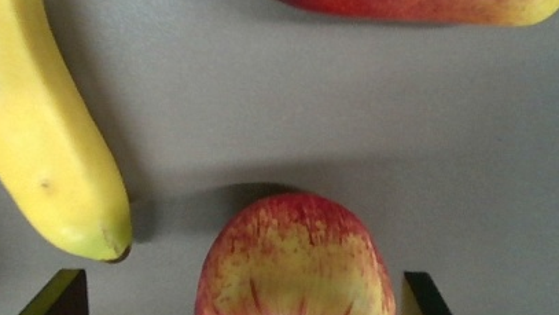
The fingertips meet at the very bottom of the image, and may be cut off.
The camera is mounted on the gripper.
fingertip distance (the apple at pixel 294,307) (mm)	17
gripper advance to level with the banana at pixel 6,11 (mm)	16
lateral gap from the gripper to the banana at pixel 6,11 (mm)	78 to the left
